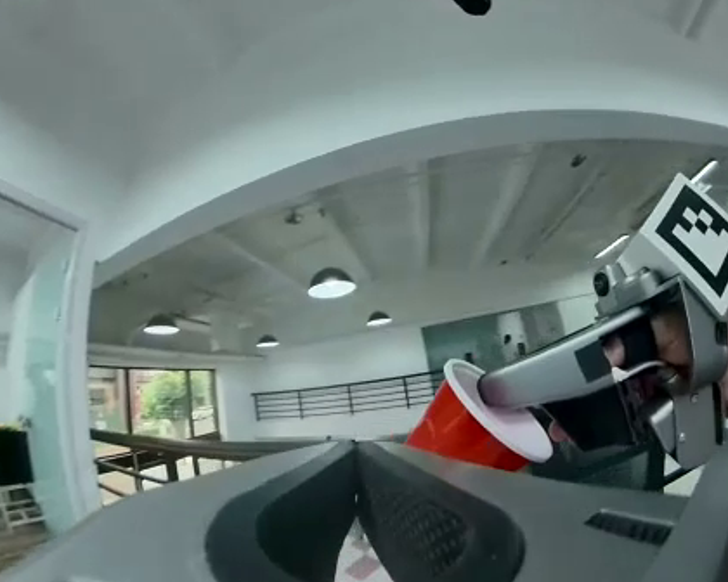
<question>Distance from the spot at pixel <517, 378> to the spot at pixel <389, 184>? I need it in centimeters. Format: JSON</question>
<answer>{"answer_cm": 375}</answer>
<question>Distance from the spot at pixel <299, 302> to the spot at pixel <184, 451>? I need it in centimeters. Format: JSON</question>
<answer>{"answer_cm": 605}</answer>
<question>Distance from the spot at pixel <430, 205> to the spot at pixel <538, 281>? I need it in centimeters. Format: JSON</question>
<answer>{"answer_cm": 435}</answer>
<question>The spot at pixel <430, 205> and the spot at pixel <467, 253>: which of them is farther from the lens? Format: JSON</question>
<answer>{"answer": "spot at pixel <467, 253>"}</answer>
